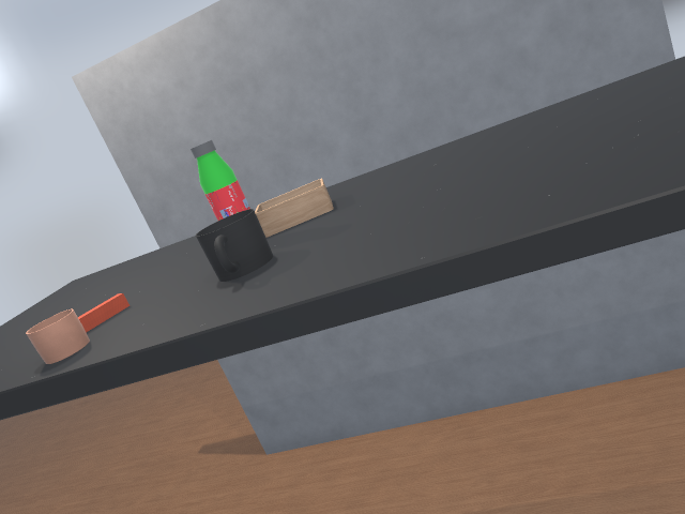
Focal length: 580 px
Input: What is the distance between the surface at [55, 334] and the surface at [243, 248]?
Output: approximately 21.3 cm
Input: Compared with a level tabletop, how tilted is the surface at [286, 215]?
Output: approximately 90°
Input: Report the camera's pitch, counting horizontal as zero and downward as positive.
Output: approximately 15°
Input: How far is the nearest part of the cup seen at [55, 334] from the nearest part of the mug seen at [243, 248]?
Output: approximately 15.2 cm
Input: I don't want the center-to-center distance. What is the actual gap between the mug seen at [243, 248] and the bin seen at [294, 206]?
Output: approximately 9.1 cm
